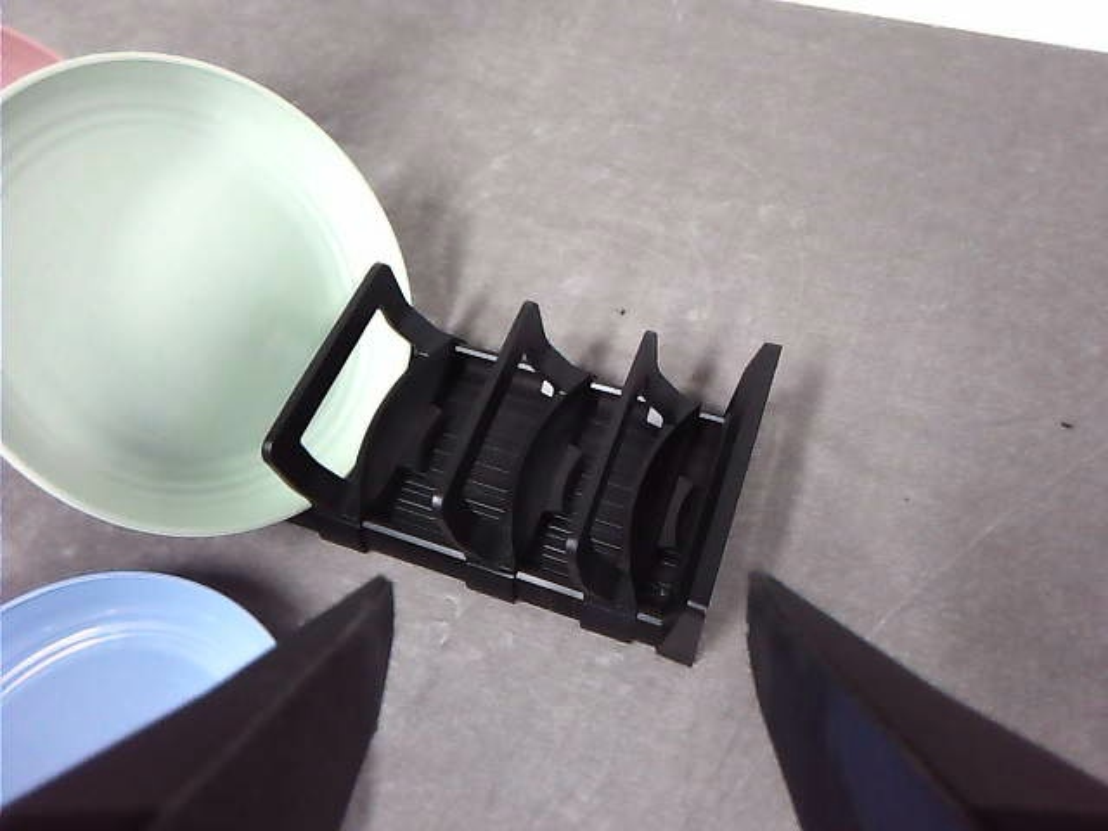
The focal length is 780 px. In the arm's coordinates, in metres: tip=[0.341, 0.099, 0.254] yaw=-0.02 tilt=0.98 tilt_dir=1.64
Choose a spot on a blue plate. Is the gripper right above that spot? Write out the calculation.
Blue plate: pixel (103, 651)
Spot straight below the gripper: (634, 815)
Offset right in the picture ≈ -0.229 m
Offset up in the picture ≈ 0.061 m
Picture right, in the arm's axes = (cos(yaw), sin(yaw)) = (cos(-0.02), sin(-0.02)) = (1.000, -0.020)
Picture up, in the arm's axes = (-sin(yaw), cos(yaw)) = (0.020, 1.000)
Move = offset right · picture right + offset up · picture up = -0.229 · (1.000, -0.020) + 0.061 · (0.020, 1.000) = (-0.228, 0.066) m
New position = tip + move = (0.341, 0.099) + (-0.228, 0.066) = (0.113, 0.165) m
Distance to move = √((-0.228)² + 0.066²) = 0.237 m
Lined up (within 0.02 m)? 0.237 ≥ 0.02, so no
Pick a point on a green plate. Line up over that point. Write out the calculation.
Green plate: pixel (158, 277)
Spot straight below the gripper: (634, 815)
Offset right in the picture ≈ -0.193 m
Offset up in the picture ≈ 0.193 m
Picture right, in the arm's axes = (cos(yaw), sin(yaw)) = (cos(-0.02), sin(-0.02)) = (1.000, -0.020)
Picture up, in the arm's axes = (-sin(yaw), cos(yaw)) = (0.020, 1.000)
Move = offset right · picture right + offset up · picture up = -0.193 · (1.000, -0.020) + 0.193 · (0.020, 1.000) = (-0.189, 0.197) m
New position = tip + move = (0.341, 0.099) + (-0.189, 0.197) = (0.152, 0.296) m
Distance to move = √((-0.189)² + 0.197²) = 0.273 m
Lined up before the move (within 0.02 m)? 0.273 ≥ 0.02, so no
